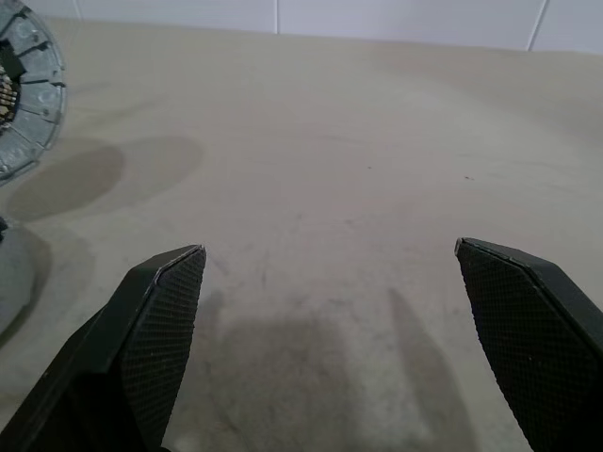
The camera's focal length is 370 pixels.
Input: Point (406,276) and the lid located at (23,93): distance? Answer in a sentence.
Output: I'd say 185 mm.
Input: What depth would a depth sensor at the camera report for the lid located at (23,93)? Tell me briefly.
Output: Roughly 160 mm from the viewpoint.
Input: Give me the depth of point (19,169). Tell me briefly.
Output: Approximately 162 mm.
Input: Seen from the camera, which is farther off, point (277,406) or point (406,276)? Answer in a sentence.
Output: The farther one is point (406,276).
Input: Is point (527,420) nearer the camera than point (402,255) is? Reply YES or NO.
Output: YES.
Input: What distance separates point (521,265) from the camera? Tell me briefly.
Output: Approximately 75 mm.
